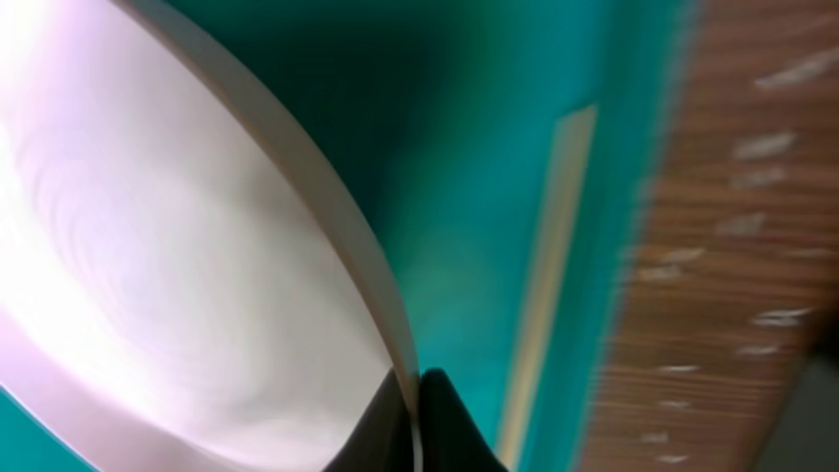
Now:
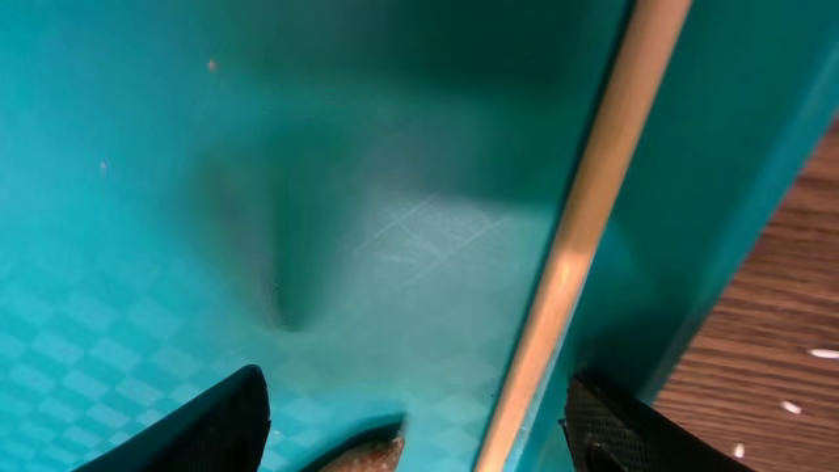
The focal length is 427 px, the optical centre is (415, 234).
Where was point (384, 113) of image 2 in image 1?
[430, 266]
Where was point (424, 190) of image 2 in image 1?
[450, 298]
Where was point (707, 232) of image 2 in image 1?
[588, 307]
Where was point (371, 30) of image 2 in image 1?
[424, 235]
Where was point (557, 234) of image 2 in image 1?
[517, 313]
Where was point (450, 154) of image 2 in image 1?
[461, 281]
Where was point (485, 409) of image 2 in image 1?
[492, 419]
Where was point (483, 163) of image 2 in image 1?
[477, 284]
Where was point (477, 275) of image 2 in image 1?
[480, 338]
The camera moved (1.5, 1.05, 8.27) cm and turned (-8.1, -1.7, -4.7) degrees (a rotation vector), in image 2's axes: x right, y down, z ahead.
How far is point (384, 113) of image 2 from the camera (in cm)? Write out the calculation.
In image 1: (430, 266)
Lens distortion: small
Without the rotation = (430, 266) rotated by (8.1, 1.7, 4.7) degrees = (442, 207)
Parallax in y = 207 - 113 = 94 px
Pixels from centre = 207 - 234 = -27 px
Depth = (focal length * move down - pixels from centre * move ahead) / parallax = (427 * 1.05 - (-27) * 8.27) / 94 = (448.35 - (-223.29)) / 94 = 671.64 / 94 = 7.1 cm
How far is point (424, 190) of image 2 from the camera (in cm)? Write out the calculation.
In image 1: (450, 298)
Lens distortion: small
Without the rotation = (450, 298) rotated by (8.1, 1.7, 4.7) degrees = (459, 240)
Parallax in y = 240 - 190 = 50 px
Pixels from centre = 240 - 234 = 6 px
Depth = (focal length * move down - pixels from centre * move ahead) / parallax = (427 * 1.05 - 6 * 8.27) / 50 = (448.35 - 49.62) / 50 = 398.73 / 50 = 8.0 cm
